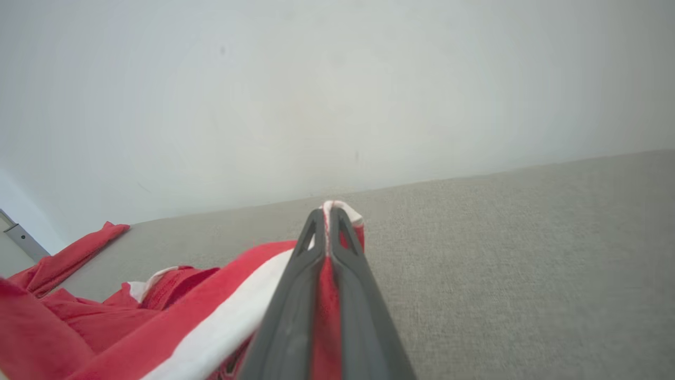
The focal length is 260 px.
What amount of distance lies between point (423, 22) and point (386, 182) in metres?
0.267

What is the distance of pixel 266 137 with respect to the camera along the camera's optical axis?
0.535 m

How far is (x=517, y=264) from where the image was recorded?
0.200 meters

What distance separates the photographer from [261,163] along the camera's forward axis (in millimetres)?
568

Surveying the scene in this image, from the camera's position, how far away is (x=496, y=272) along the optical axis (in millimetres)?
200

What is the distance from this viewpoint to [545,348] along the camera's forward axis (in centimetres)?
14.7

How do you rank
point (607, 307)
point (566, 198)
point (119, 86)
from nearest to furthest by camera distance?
point (607, 307)
point (566, 198)
point (119, 86)

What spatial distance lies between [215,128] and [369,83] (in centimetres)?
33.8

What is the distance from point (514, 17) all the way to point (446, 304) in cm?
41.6

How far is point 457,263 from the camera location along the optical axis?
0.218 m

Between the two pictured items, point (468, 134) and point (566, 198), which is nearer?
point (566, 198)

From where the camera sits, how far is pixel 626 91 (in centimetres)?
36.3

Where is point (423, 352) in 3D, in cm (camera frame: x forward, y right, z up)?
(16.5, 5.4, -9.1)

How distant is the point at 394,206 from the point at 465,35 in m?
0.286

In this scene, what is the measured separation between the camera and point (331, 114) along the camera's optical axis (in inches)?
19.01

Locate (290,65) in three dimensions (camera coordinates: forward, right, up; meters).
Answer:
(0.455, -0.087, 0.256)

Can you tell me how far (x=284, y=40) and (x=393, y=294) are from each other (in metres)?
0.446

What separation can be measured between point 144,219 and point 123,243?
30.9cm

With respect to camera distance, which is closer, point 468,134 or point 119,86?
point 468,134

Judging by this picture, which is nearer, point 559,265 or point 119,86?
point 559,265

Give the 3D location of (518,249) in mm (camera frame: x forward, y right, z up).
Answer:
(213, 147, -32)

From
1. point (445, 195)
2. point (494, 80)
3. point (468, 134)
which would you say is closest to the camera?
point (445, 195)

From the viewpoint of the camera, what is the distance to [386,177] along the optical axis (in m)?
0.520
